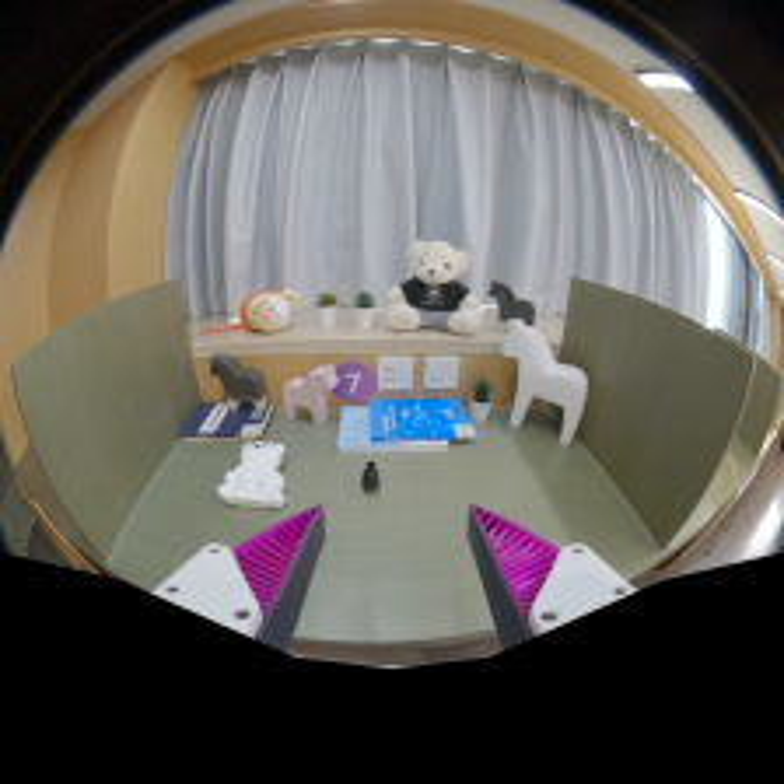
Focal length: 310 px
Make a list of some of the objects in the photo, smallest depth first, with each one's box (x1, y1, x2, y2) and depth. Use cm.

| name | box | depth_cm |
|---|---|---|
| white teddy bear | [217, 441, 287, 508] | 50.2 |
| small black bottle | [360, 462, 382, 494] | 53.4 |
| white bear-shaped object | [242, 441, 287, 469] | 54.7 |
| white horse figurine | [500, 318, 588, 444] | 65.6 |
| black horse figurine | [210, 354, 266, 410] | 68.7 |
| blue book | [182, 402, 273, 438] | 69.0 |
| pink horse figurine | [284, 364, 340, 424] | 70.8 |
| blue book | [371, 399, 476, 441] | 73.3 |
| orange and white plush toy | [203, 290, 301, 332] | 73.4 |
| small potted plant | [469, 378, 494, 424] | 75.0 |
| white teddy bear | [385, 242, 483, 336] | 76.9 |
| white wall socket | [378, 357, 413, 388] | 77.2 |
| white wall socket | [424, 357, 458, 388] | 77.8 |
| purple round sign | [332, 360, 378, 402] | 78.1 |
| black horse figurine | [490, 280, 536, 326] | 78.3 |
| small potted plant | [354, 290, 374, 329] | 78.8 |
| small potted plant | [315, 294, 336, 326] | 82.4 |

